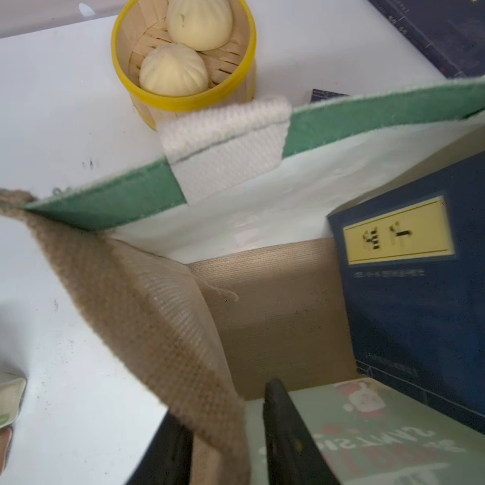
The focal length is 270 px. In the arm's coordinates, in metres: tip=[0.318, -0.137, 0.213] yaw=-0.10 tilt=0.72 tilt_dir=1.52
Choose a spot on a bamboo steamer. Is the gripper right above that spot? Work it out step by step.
Bamboo steamer: pixel (191, 103)
Where the gripper would land: (236, 339)
Offset right in the picture ≈ -0.045 m
Offset up in the picture ≈ 0.226 m
Picture right, in the arm's axes = (cos(yaw), sin(yaw)) = (cos(-0.10), sin(-0.10)) = (0.995, -0.100)
Picture up, in the arm's axes = (-sin(yaw), cos(yaw)) = (0.100, 0.995)
Move = offset right × picture right + offset up × picture up = -0.045 × (0.995, -0.100) + 0.226 × (0.100, 0.995) = (-0.022, 0.229) m
Goal = tip + move = (0.318, -0.137) + (-0.022, 0.229) = (0.296, 0.092) m
Length of the move = √((-0.022)² + 0.229²) = 0.230 m
Lined up (within 0.02 m)? 0.230 ≥ 0.02, so no
